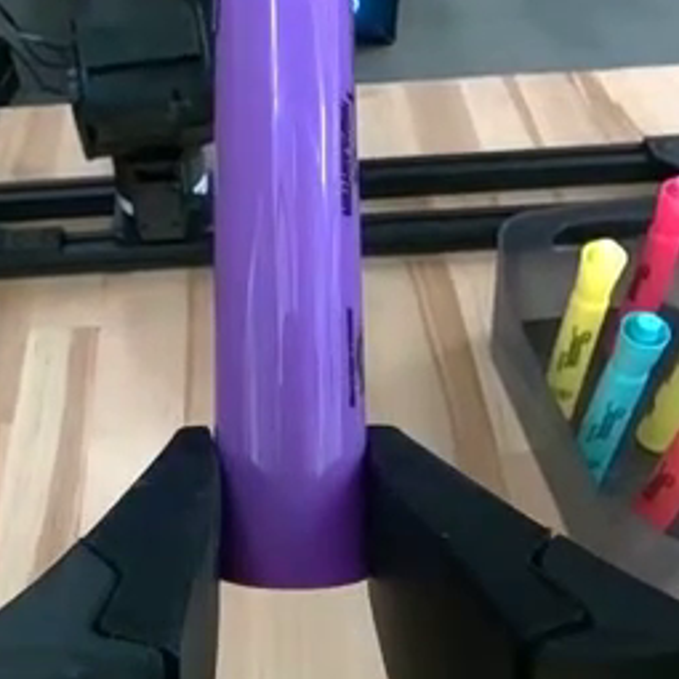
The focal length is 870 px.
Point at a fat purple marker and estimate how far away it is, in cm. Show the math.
Location: (288, 230)
Opposite edges: (216, 221), (357, 219)
Size in the image = sqrt((357 - 216)**2 + (221 - 219)**2) = 141 px
Physical size ~ 1.6 cm
Depth = focal length * physical size / size in the image = 870 * 1.6 / 141 = 9.9 cm
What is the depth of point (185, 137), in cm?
47.2
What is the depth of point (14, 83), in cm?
177.7
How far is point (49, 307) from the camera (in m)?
0.546
